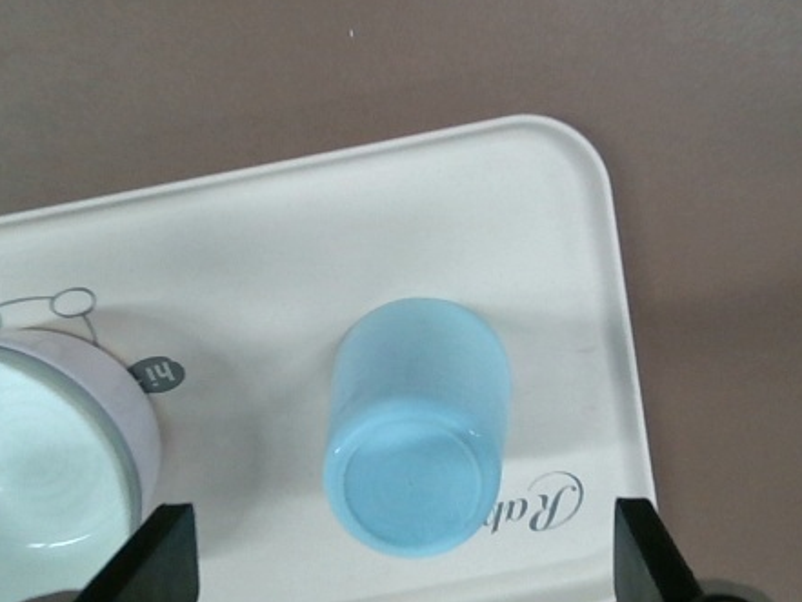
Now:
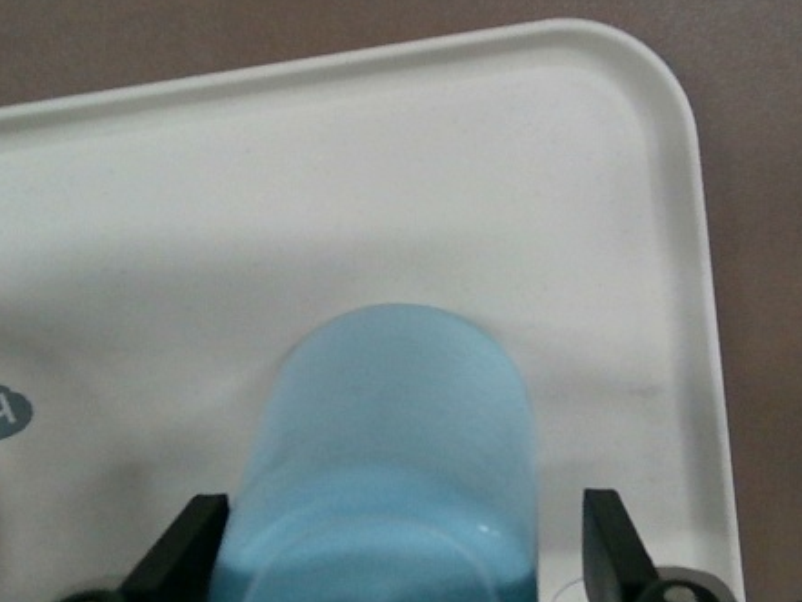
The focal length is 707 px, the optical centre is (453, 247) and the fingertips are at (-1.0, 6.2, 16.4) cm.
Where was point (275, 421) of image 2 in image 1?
[348, 373]
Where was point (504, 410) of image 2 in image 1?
[488, 363]
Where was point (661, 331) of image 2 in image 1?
[593, 310]
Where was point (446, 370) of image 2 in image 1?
[450, 340]
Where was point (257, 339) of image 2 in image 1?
[328, 322]
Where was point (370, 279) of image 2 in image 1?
[398, 282]
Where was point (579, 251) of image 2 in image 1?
[537, 260]
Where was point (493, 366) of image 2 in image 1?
[480, 336]
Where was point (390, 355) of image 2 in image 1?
[414, 332]
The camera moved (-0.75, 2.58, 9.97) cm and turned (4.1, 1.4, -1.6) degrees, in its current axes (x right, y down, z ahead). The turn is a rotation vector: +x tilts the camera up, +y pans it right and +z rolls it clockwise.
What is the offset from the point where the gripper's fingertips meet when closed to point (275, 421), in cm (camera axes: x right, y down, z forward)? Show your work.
Match in image 1: (348, 373)
Lens distortion: small
With the camera's turn undone = (348, 373) rotated by (-4.1, -1.4, 1.6) degrees = (324, 423)
Disparity in x = 324 - 275 = 49 px
Pixels from centre = 324 - 453 = -129 px
Depth = (focal length * move right - pixels from centre * move ahead) / disparity = (707 * (-0.75) - (-129) * 9.97) / 49 = (-530.25 - (-1286.13)) / 49 = 755.88 / 49 = 15.4 cm
Right of the camera = (x - centre x) * depth / focal length = (275 - 453) * 15.4 / 707 = -3.9 cm
Down from the camera = (y - centre y) * depth / focal length = (421 - 247) * 15.4 / 707 = 3.8 cm
Offset = (right, down, depth) - fingertips = (-3.9, 3.8, 15.4) - (-1.0, 6.2, 16.4) = (-2.9, -2.4, -1.0) cm
Is that point where the fingertips would close? no
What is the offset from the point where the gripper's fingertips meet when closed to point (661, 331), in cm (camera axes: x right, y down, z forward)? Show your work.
Match in image 1: (593, 310)
Lens distortion: small
With the camera's turn undone = (593, 310) rotated by (-4.1, -1.4, 1.6) degrees = (574, 365)
Disparity in x = 574 - 661 = -87 px
Pixels from centre = 574 - 453 = 121 px
Depth = (focal length * move right - pixels from centre * move ahead) / disparity = (707 * (-0.75) - 121 * 9.97) / (-87) = (-530.25 - 1206.37) / (-87) = -1736.62 / (-87) = 20.0 cm
Right of the camera = (x - centre x) * depth / focal length = (661 - 453) * 20.0 / 707 = 5.9 cm
Down from the camera = (y - centre y) * depth / focal length = (331 - 247) * 20.0 / 707 = 2.4 cm
Offset = (right, down, depth) - fingertips = (5.9, 2.4, 20.0) - (-1.0, 6.2, 16.4) = (6.9, -3.8, 3.6) cm
Is that point where the fingertips would close? no
